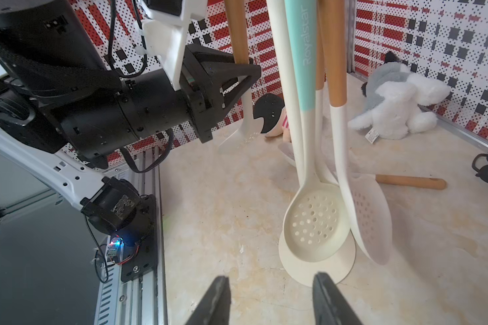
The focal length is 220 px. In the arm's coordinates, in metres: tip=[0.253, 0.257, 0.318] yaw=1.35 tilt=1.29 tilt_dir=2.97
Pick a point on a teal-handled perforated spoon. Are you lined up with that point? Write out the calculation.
Teal-handled perforated spoon: pixel (314, 224)
Where the gripper would land if lowered straight down: below the image
Offset right in the image ≈ 0.034 m
Offset up in the image ≈ 0.139 m
Image right, in the arm's axes = (cos(yaw), sin(yaw)) = (cos(1.35), sin(1.35)) = (0.219, 0.976)
Image up, in the arm's axes = (-sin(yaw), cos(yaw)) = (-0.976, 0.219)
Move = offset right × image right + offset up × image up = 0.034 × (0.219, 0.976) + 0.139 × (-0.976, 0.219) = (-0.128, 0.064) m
Goal = tip + move = (0.253, 0.257) + (-0.128, 0.064) = (0.125, 0.321) m
Distance to move = √((-0.128)² + 0.064²) = 0.143 m
Lined up (within 0.02 m)? 0.143 ≥ 0.02, so no
